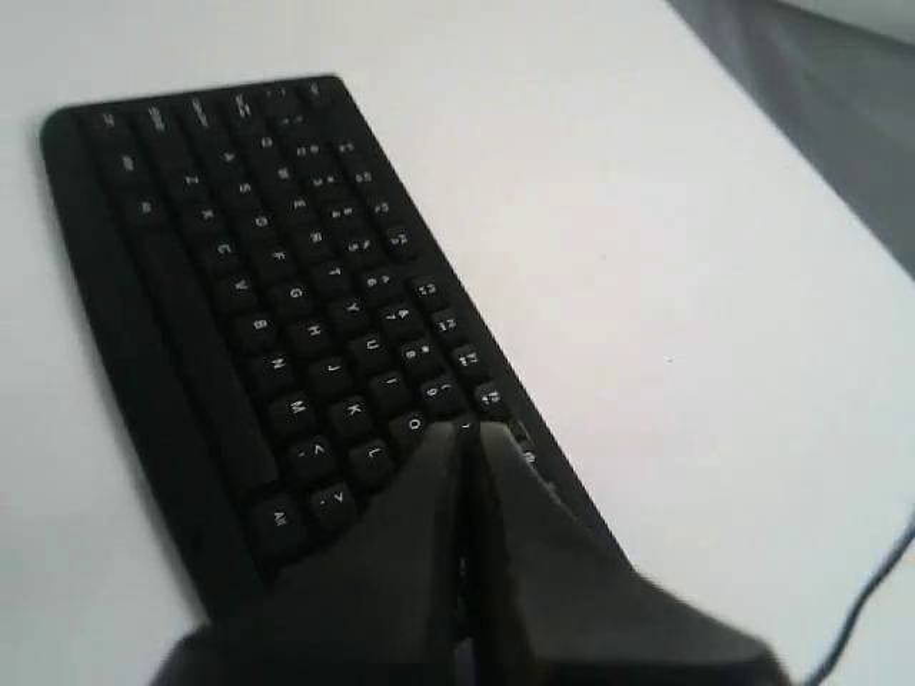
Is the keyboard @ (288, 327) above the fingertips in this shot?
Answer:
Yes
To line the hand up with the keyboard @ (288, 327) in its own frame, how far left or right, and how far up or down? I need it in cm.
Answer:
Left 6.7 cm and down 3.0 cm
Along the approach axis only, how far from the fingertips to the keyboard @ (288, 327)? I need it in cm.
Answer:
About 16.2 cm
